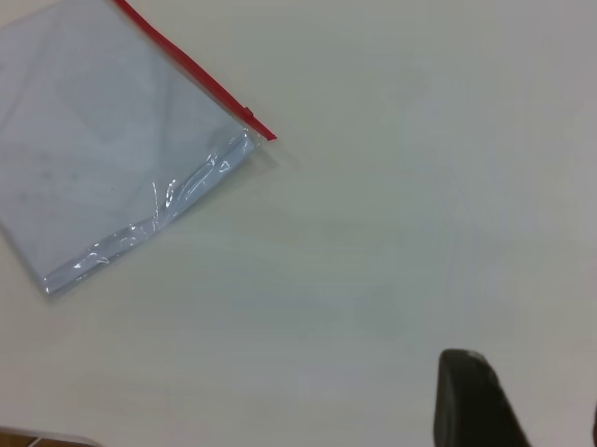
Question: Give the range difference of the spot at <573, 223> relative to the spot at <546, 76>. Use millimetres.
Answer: -89

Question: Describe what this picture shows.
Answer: A clear plastic bag with a red zip strip lies on a pale, flat surface, with part of a dark gripper at the lower right.

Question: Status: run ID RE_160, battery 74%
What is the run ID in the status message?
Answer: RE_160

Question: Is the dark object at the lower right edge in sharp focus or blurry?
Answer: Somewhat blurry

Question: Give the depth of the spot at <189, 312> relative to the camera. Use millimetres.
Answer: 497

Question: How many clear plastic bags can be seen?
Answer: There is one clear plastic bag.

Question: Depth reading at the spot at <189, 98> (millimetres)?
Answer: 611

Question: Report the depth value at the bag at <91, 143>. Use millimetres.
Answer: 580

